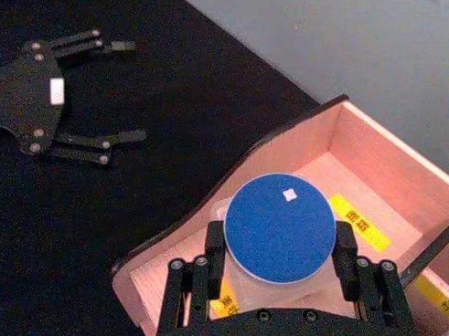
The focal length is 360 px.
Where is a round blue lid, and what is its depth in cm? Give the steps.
Position in the image: (279, 226)
Opposite edges: (240, 189), (320, 268)
Apparent size = √((320 - 240)² + (268 - 189)²) = 112 px
Physical size ≈ 4.6 cm
Distance from the camera = focal length · physical size / apparent size = 360 · 4.6 / 112 = 14.8 cm
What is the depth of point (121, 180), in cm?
36.2
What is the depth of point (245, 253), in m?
0.14
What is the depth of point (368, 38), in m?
0.37
